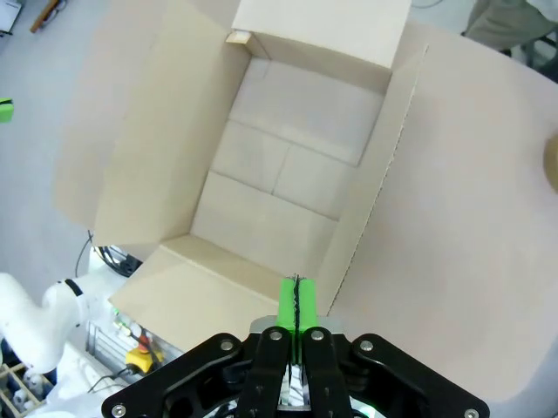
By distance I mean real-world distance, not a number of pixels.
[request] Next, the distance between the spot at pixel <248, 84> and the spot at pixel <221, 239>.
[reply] 28.1 centimeters
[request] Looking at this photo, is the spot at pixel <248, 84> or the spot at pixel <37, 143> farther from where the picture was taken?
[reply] The spot at pixel <37, 143>
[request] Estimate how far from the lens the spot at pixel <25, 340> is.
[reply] 42.5 centimeters
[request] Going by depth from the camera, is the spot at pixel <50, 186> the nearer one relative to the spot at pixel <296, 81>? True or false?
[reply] False
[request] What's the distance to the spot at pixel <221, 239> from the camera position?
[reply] 55.4 centimeters
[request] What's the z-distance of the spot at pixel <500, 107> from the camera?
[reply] 41.3 centimeters
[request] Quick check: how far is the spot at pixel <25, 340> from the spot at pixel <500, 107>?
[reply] 95.2 centimeters
